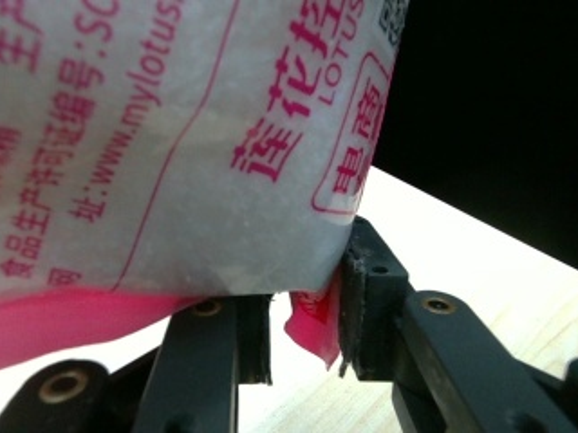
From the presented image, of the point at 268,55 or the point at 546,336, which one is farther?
the point at 546,336

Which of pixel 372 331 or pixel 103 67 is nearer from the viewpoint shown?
pixel 103 67

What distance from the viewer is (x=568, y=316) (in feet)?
0.80

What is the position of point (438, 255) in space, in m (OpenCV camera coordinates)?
(0.101, 0.027, 0.273)

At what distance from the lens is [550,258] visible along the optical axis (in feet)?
0.97

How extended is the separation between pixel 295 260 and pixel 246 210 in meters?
0.02

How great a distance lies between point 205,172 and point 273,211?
0.01 metres

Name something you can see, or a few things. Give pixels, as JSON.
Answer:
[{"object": "bag", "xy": [107, 136]}]

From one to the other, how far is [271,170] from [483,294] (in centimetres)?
22.3

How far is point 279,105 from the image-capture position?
6.1 centimetres

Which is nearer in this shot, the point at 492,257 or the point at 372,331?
the point at 372,331

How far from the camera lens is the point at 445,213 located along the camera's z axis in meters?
0.33

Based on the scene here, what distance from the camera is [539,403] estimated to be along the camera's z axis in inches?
2.05

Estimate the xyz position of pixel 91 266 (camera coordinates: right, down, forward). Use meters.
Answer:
(-0.033, 0.008, 0.064)

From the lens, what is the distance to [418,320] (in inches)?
2.69

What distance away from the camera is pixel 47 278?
6.2cm

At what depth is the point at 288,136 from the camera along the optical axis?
0.211ft
